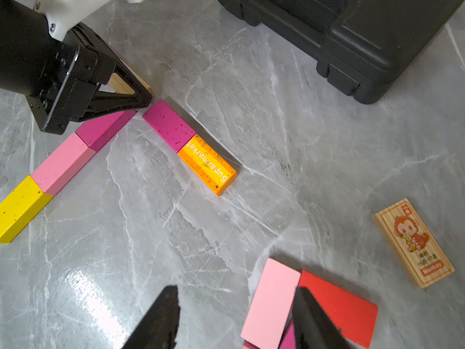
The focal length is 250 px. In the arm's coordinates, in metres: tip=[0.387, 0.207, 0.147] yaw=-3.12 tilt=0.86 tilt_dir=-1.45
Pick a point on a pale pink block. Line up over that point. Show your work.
Pale pink block: pixel (270, 304)
Where the gripper would land: (252, 282)
Gap right in the image ~ 0.015 m
Gap up in the image ~ -0.013 m
Image right, in the arm's axes = (cos(yaw), sin(yaw)) = (cos(-3.12), sin(-3.12)) = (-1.000, -0.022)
Image up, in the arm's axes = (-sin(yaw), cos(yaw)) = (0.022, -1.000)
Move = gap right * image right + gap up * image up = 0.015 * (-1.000, -0.022) + (-0.013) * (0.022, -1.000) = (-0.015, 0.013) m
Goal = tip + move = (0.387, 0.207) + (-0.015, 0.013) = (0.372, 0.220) m
Distance to move = sqrt((-0.015)**2 + 0.013**2) = 0.01985 m
Lined up already (within 0.02 m)? 0.01985 < 0.02, so yes
